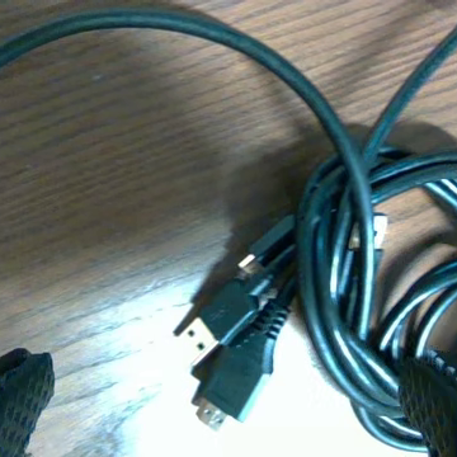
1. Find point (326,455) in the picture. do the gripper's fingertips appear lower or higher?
Higher.
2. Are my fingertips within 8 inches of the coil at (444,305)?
Yes.
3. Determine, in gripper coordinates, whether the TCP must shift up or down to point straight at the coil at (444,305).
Down.
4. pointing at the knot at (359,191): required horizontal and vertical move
Right: 1.6 inches / up: 1.0 inches.
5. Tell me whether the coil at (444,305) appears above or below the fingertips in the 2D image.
Above.
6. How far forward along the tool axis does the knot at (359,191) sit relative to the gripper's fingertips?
About 2.0 inches.
